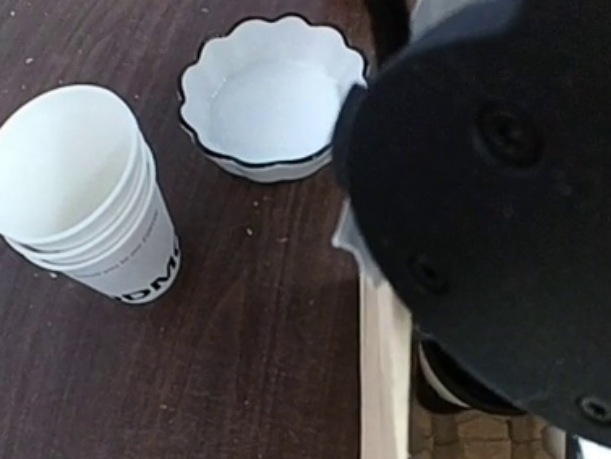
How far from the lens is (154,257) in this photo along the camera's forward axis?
31.6cm

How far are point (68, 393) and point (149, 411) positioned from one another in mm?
62

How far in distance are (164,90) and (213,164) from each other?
89 millimetres

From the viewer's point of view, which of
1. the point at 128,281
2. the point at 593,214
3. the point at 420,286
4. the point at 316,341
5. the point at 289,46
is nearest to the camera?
the point at 593,214

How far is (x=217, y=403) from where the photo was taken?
337 millimetres

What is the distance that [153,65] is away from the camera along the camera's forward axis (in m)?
0.451

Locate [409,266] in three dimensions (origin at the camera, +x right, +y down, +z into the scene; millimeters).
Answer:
(13, 5, 67)

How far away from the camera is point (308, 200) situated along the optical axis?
1.285 ft

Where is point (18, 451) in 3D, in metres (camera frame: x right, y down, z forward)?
(-0.207, 0.146, 0.327)

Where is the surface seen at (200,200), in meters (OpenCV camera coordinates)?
(-0.077, -0.022, 0.396)

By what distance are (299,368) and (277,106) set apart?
198mm

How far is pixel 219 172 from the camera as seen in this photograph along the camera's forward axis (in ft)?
1.325

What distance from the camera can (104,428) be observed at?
333 mm

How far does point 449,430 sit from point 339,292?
4.60 inches

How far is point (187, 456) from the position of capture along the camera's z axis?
1.063ft

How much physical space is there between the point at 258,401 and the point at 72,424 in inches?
5.22

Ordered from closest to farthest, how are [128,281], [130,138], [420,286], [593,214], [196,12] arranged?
[593,214]
[420,286]
[130,138]
[128,281]
[196,12]

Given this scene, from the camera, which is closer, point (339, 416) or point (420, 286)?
point (420, 286)

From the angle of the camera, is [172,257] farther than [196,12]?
No

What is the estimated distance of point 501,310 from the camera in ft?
0.197

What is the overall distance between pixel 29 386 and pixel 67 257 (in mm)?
159

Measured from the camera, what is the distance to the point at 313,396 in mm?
336

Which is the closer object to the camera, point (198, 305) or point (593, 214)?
point (593, 214)
